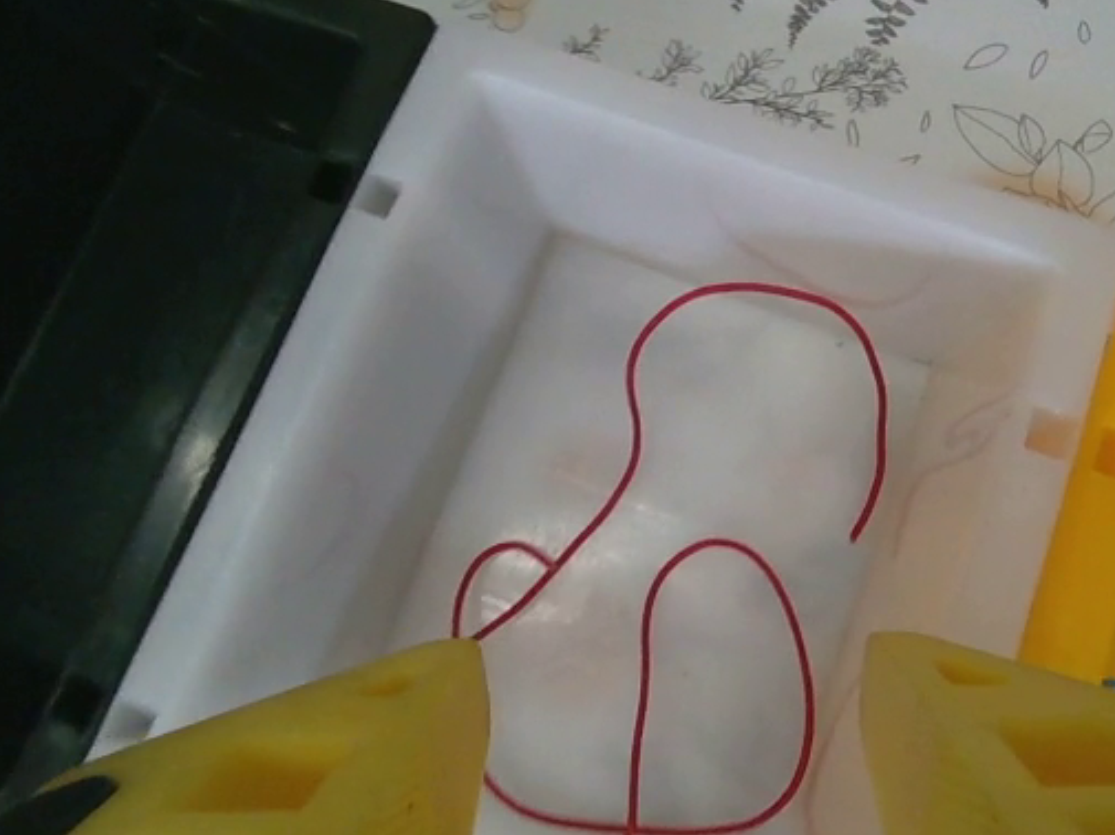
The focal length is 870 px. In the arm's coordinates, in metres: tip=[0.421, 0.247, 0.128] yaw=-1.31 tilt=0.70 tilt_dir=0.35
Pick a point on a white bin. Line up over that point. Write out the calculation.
White bin: at (1007, 294)
Where the gripper would land: (705, 622)
Gap right in the picture ≈ 0.053 m
Gap up in the picture ≈ 0.054 m
Picture right, in the arm's axes = (cos(yaw), sin(yaw)) = (cos(-1.31), sin(-1.31)) = (0.258, -0.966)
Picture up, in the arm's axes = (-sin(yaw), cos(yaw)) = (0.966, 0.258)
Move = gap right × picture right + gap up × picture up = 0.053 × (0.258, -0.966) + 0.054 × (0.966, 0.258) = (0.066, -0.037) m
Target = tip + move = (0.421, 0.247) + (0.066, -0.037) = (0.487, 0.210) m
Length of the move = √(0.066² + (-0.037)²) = 0.076 m
Lined up to begin with (within 0.02 m)? 0.076 ≥ 0.02, so no
